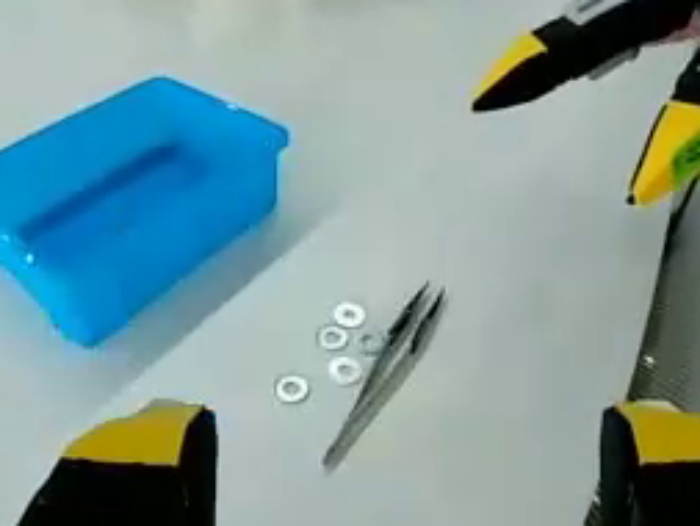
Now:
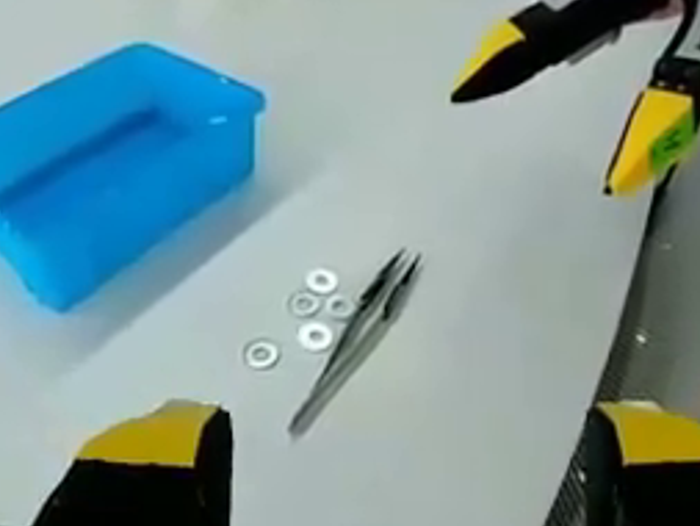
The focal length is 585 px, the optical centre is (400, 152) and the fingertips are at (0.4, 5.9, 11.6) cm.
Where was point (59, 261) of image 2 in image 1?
[85, 296]
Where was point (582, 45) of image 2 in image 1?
[602, 61]
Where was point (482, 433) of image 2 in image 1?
[509, 461]
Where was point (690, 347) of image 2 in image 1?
out of view
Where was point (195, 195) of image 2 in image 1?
[218, 230]
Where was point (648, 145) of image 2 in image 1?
[671, 156]
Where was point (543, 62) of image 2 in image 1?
[564, 75]
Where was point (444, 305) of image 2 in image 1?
[467, 338]
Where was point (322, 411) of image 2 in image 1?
[354, 444]
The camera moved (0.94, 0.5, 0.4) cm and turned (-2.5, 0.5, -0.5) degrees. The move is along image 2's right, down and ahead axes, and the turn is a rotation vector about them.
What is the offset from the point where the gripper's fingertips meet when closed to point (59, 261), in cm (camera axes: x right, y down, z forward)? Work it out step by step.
Same point in image 1: (85, 296)
Lens distortion: too large to triangulate
Depth by eye ≈ 22.6 cm
Right of the camera ≈ -15.2 cm
Down from the camera ≈ 4.9 cm
Offset = (right, down, depth) - fingertips = (-15.2, 4.9, 22.6) - (0.4, 5.9, 11.6) = (-15.6, -1.0, 11.0) cm
Is that point where the fingertips would close? no
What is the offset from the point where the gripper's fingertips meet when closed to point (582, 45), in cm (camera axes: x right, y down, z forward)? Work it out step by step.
Same point in image 1: (602, 61)
Lens distortion: small
With the camera's turn undone = (602, 61) rotated by (2.5, -0.5, 0.5) degrees = (599, 37)
Parallax in x = 599 - 582 = 17 px
Pixels from centre = 599 - 400 = 199 px
Depth = (focal length · move right - pixels from centre · move ahead) / parallax = (585 · 0.94 - 199 · 0.4) / 17 = (549.9 - 79.6) / 17 = 470.3 / 17 = 27.7 cm
Right of the camera ≈ 9.0 cm
Down from the camera ≈ -5.3 cm
Offset = (right, down, depth) - fingertips = (9.0, -5.3, 27.7) - (0.4, 5.9, 11.6) = (8.6, -11.2, 16.1) cm
Is that point where the fingertips would close? no
